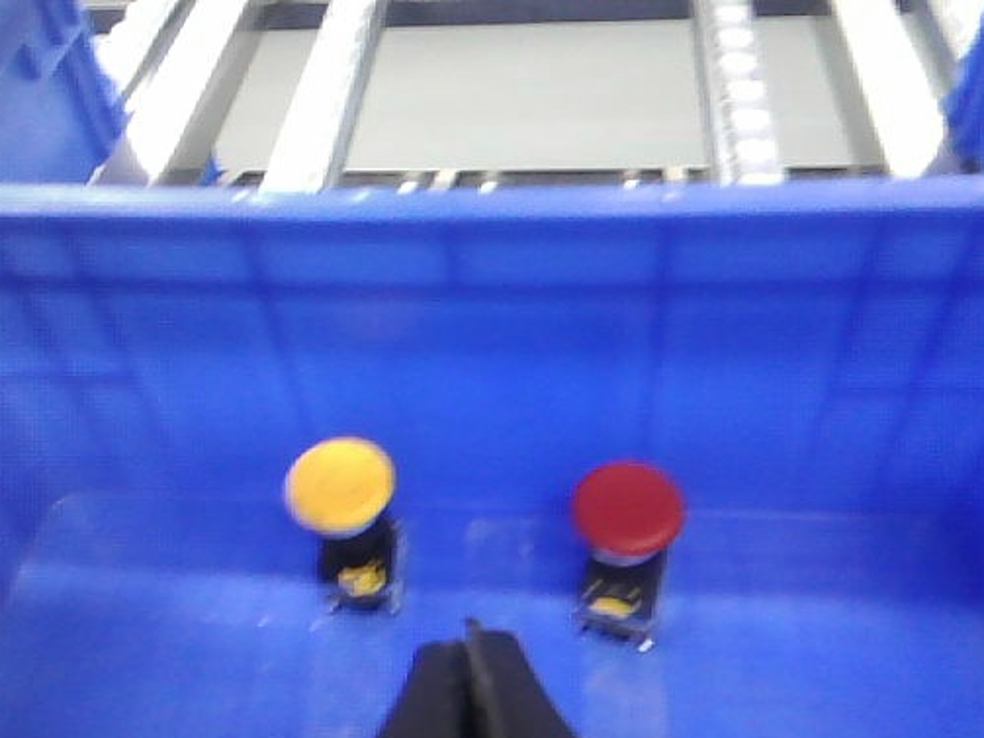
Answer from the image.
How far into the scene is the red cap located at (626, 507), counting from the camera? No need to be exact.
0.33 m
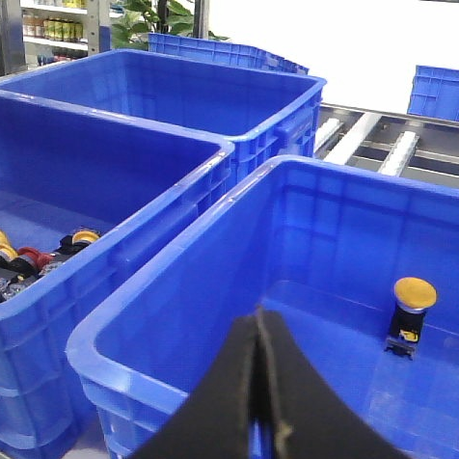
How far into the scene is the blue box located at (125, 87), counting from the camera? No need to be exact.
0.93 m
